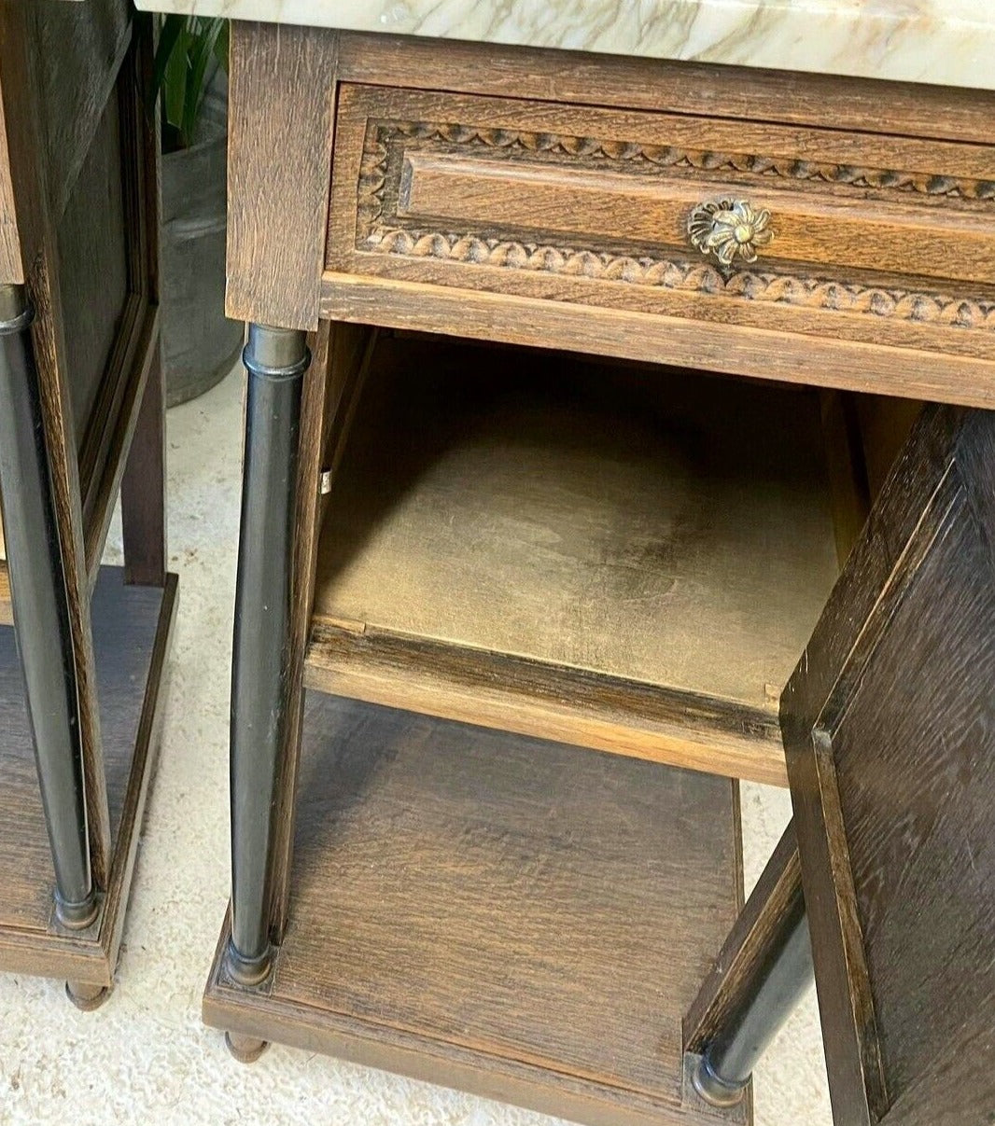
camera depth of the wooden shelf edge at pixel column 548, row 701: 115.2 cm
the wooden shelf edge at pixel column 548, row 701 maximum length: 32.7 cm
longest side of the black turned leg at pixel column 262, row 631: 42.2 cm
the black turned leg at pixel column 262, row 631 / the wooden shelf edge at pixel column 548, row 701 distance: 19.7 cm
